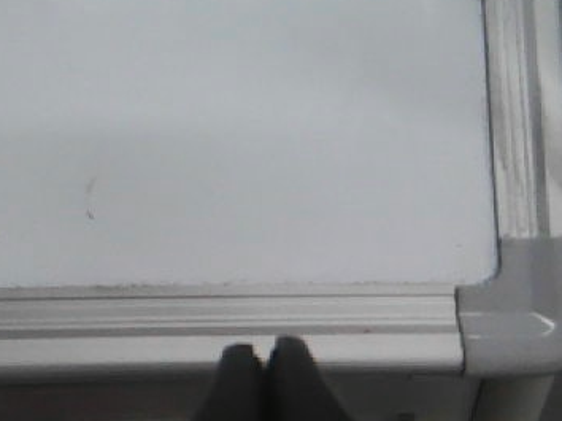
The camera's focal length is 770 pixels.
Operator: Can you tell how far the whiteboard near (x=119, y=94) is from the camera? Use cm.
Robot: Approximately 19.1cm.
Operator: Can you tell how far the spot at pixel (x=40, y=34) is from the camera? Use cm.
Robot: Approximately 19.1cm.
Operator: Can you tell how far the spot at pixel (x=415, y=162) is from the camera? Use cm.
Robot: Approximately 19.3cm.
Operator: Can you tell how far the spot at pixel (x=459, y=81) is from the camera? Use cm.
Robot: Approximately 19.8cm.
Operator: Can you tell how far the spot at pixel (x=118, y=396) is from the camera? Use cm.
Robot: Approximately 19.1cm.
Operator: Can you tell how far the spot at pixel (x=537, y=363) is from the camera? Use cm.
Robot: Approximately 18.6cm.
